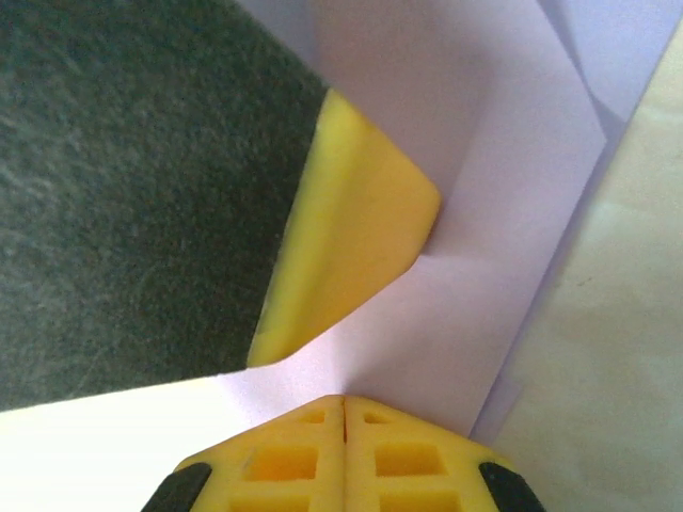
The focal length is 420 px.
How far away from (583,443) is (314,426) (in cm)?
4.6

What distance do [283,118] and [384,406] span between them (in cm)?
6.3

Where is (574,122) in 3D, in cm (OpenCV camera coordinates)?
(3.6, -2.2, 6.5)

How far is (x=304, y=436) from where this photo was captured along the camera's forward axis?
0.237ft

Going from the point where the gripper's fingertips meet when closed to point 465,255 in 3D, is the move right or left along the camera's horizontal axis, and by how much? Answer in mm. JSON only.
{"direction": "right", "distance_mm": 22}

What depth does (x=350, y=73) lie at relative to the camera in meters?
0.08

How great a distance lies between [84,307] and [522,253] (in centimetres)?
6.4

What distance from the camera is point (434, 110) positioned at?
2.98 inches

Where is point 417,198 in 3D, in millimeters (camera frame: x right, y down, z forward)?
(12, -9, 64)

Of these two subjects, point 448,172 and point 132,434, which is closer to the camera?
point 448,172

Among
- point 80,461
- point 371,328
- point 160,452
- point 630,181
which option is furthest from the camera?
point 80,461

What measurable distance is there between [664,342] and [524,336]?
0.02 m

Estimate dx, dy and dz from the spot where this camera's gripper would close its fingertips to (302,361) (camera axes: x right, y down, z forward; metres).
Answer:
(-0.010, -0.012, 0.006)

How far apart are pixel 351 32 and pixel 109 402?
0.467 ft

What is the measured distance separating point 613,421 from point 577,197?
0.04 metres

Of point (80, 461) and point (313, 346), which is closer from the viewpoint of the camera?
point (313, 346)

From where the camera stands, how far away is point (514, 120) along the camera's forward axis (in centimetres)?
6.9

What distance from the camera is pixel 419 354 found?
0.08 metres

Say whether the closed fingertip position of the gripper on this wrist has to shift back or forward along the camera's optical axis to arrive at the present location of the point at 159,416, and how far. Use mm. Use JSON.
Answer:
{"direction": "forward", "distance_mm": 39}

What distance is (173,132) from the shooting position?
38mm

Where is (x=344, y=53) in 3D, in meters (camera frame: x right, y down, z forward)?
(0.000, -0.041, 0.083)

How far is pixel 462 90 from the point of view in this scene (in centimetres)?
7.3

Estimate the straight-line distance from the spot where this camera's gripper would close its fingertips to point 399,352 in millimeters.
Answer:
21

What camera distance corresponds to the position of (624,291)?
64 mm

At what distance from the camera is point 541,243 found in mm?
69

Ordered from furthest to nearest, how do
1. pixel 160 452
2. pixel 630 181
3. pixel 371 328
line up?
pixel 160 452 → pixel 371 328 → pixel 630 181

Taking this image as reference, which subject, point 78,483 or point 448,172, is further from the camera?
point 78,483
